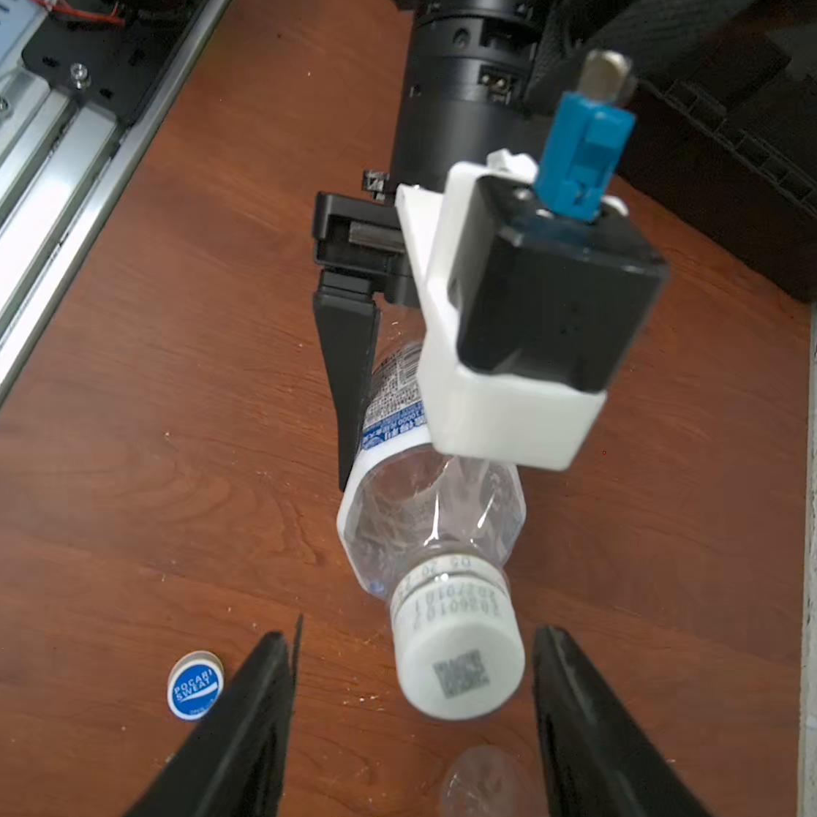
Prompt: How far ahead along the tool axis is the squarish bottle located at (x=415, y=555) from the TCP?
Response: approximately 1.1 inches

Prompt: How far in front of the tool tip does the white cap located at (x=459, y=649) sit along the gripper's pointing direction, ignoring sideways offset?
Response: approximately 0.3 inches

Prompt: What is the lateral distance, with direction, from the gripper tips to the white cap located at (x=459, y=649)?
Response: 0.3 inches right

